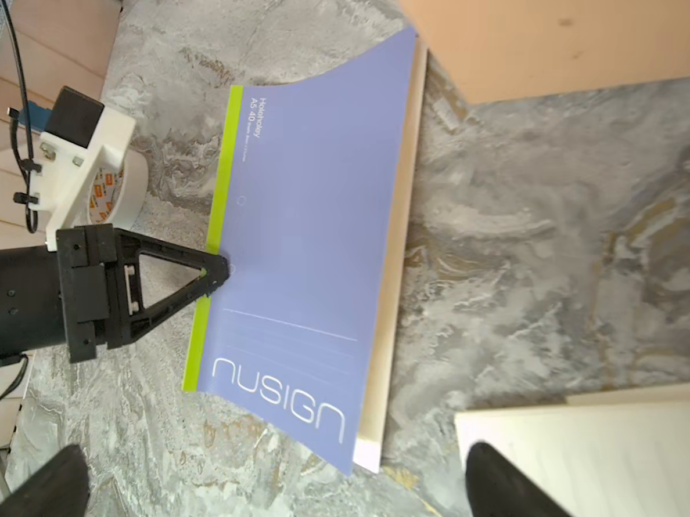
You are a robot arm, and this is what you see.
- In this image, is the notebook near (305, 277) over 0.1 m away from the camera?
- yes
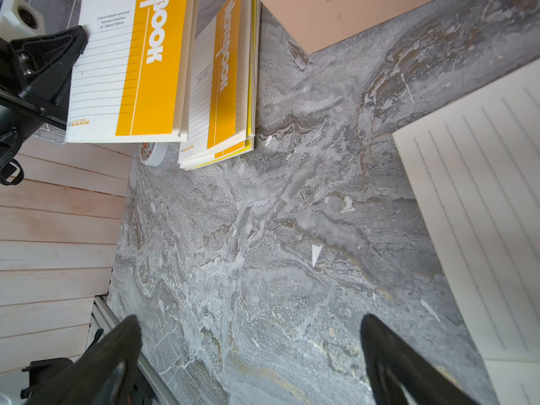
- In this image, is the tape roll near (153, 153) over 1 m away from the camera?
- no
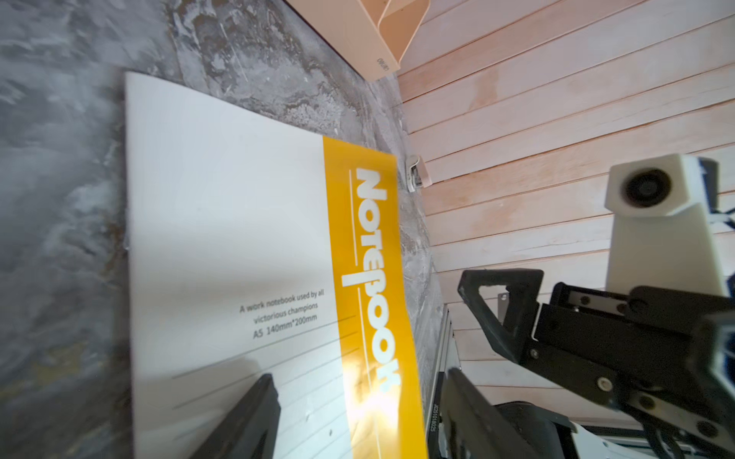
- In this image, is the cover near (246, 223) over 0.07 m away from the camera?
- yes
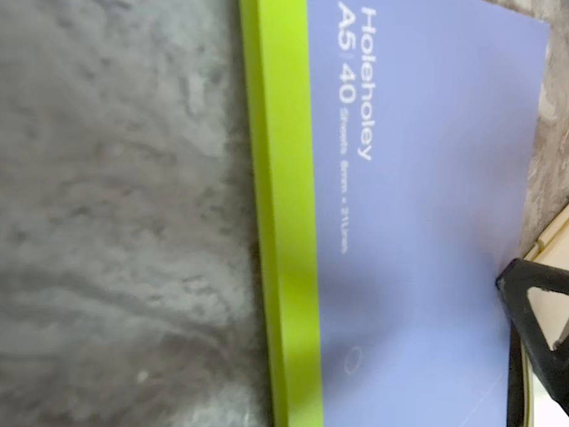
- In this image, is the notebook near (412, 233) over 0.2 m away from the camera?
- no
